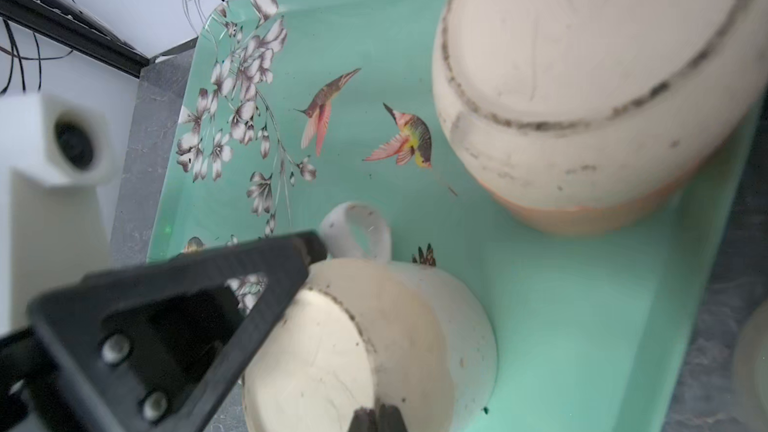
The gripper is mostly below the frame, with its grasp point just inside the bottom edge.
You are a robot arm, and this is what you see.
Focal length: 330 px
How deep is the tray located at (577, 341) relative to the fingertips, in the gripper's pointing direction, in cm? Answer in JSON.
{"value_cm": 5.3}
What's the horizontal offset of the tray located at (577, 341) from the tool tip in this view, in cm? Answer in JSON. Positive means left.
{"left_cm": -9.2}
